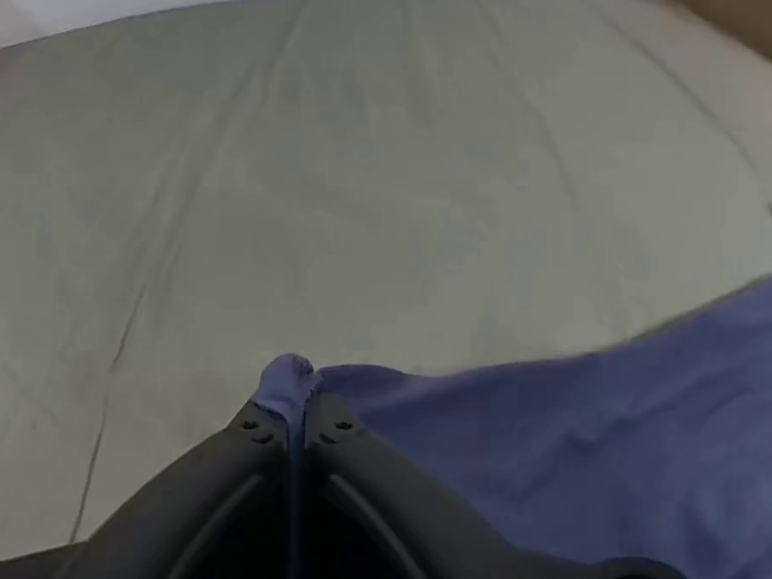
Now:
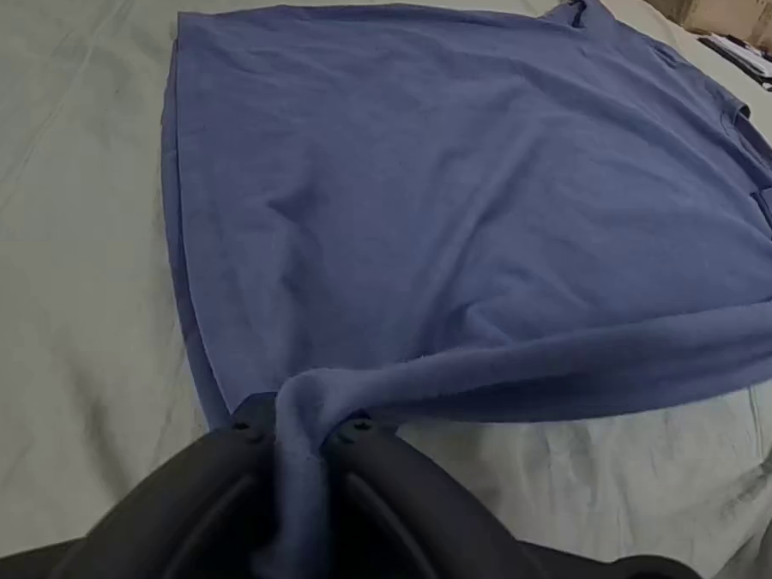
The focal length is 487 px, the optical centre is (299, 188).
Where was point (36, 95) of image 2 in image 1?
[21, 517]
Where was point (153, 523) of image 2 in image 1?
on the gripper
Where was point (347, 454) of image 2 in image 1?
on the gripper
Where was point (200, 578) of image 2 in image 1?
on the gripper
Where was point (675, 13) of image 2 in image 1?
out of view
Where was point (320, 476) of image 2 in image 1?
on the gripper
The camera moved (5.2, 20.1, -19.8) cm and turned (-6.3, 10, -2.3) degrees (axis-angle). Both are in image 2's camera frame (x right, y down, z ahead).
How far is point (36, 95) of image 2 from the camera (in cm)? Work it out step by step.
Same point in image 1: (21, 517)
Lens distortion: too large to triangulate
Depth by eye ≈ 35.3 cm
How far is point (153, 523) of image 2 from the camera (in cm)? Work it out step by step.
Same point in image 1: it moves with the camera, so can't triangulate
Depth by eye ≈ 5.9 cm
